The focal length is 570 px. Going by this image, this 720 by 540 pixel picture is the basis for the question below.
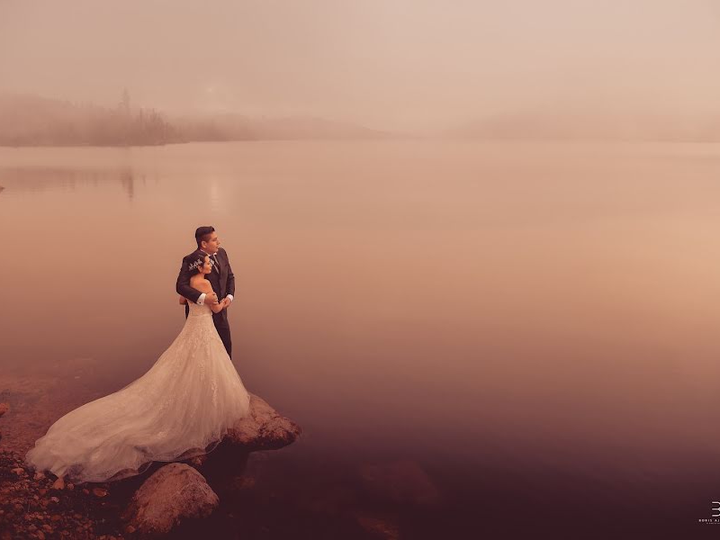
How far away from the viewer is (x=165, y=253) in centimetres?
2216

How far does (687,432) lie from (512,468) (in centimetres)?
325

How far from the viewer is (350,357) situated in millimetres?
11569

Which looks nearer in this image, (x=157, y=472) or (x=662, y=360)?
(x=157, y=472)

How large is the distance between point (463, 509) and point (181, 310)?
9353 mm

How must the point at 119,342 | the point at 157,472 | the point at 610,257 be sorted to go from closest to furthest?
the point at 157,472
the point at 119,342
the point at 610,257

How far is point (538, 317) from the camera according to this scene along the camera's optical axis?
14.7m

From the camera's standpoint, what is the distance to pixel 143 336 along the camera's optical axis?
480 inches

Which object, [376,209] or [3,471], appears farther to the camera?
[376,209]

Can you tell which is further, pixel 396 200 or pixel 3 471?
pixel 396 200

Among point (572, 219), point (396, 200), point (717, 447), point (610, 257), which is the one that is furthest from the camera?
point (396, 200)

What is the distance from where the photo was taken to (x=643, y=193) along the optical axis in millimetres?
55590

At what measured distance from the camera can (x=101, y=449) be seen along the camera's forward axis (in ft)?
22.9

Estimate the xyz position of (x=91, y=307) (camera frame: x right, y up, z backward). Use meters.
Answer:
(-6.79, -0.94, -14.39)

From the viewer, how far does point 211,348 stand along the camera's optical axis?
777 cm

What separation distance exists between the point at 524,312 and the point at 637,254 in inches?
504

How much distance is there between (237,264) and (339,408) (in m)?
12.6

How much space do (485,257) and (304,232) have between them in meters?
10.1

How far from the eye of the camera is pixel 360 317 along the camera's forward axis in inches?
576

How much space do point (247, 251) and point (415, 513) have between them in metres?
17.7

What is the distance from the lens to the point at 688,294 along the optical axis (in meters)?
17.7

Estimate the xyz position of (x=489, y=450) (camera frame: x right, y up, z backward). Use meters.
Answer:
(1.86, -2.60, -8.25)

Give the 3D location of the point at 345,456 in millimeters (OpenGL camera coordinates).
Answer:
(-207, -2602, -7960)
